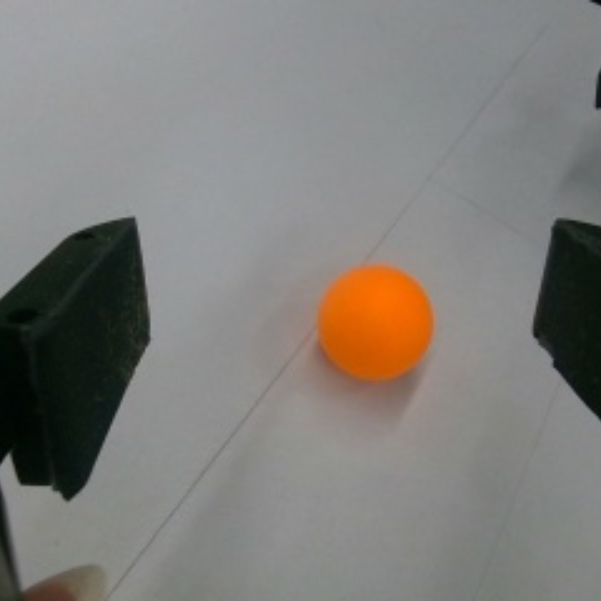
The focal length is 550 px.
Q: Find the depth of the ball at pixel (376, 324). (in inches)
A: Its depth is about 6.8 in.
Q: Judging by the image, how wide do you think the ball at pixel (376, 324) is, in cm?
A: 4.0 cm or so.
